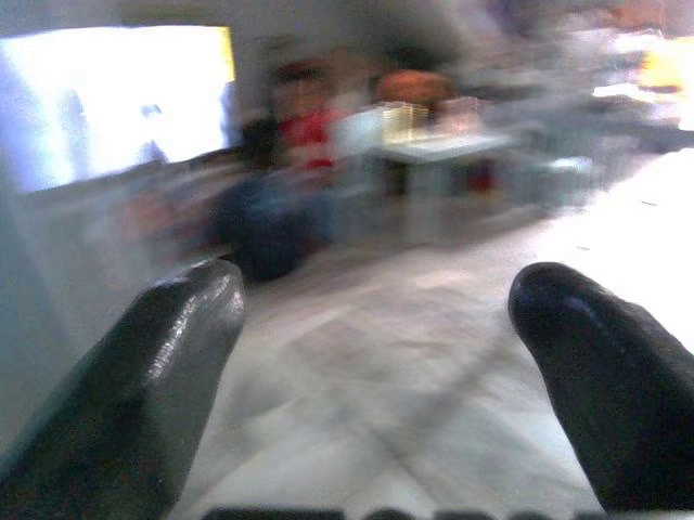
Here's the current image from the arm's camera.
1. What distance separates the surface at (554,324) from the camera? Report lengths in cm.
9.0 cm.
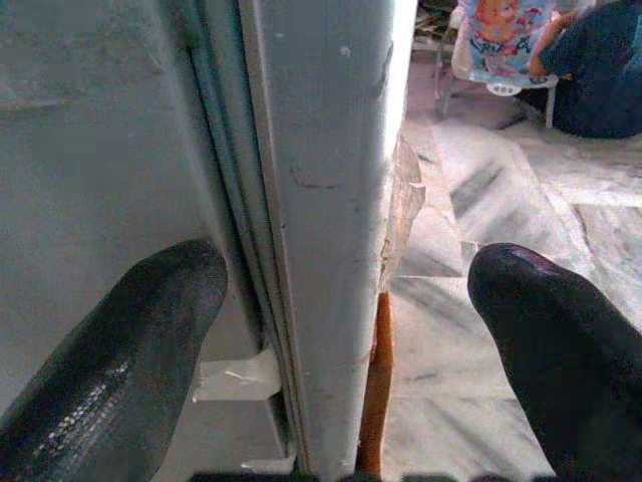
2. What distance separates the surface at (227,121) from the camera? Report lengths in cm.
8.6 cm.
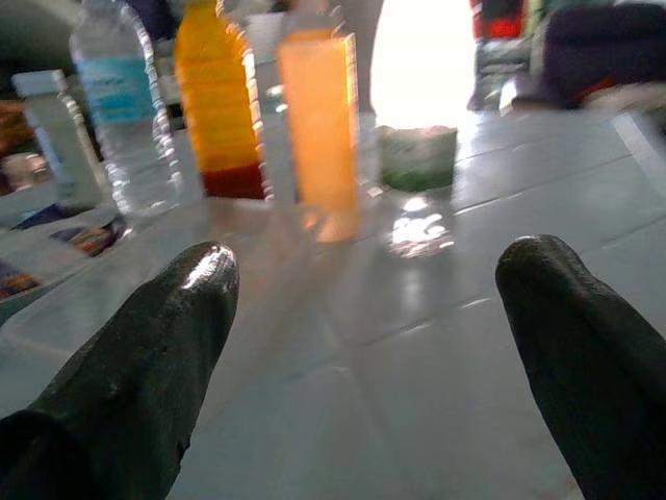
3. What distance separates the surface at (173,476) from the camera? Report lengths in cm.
7.1 cm.
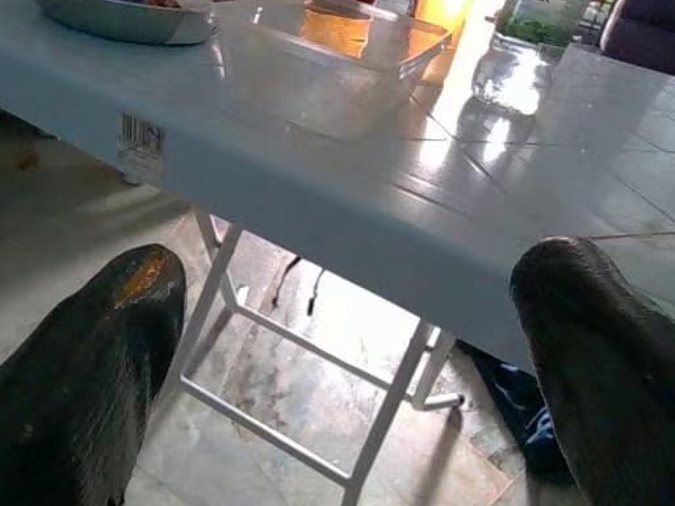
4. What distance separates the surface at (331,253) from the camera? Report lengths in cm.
25.6 cm.
